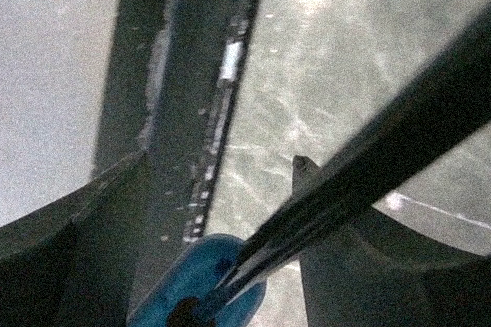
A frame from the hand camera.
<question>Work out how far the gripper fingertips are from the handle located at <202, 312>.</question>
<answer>~4.6 centimetres.</answer>
